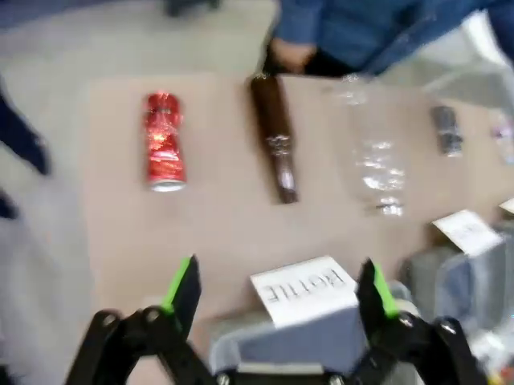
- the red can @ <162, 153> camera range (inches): 14.1
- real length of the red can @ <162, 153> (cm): 13.8
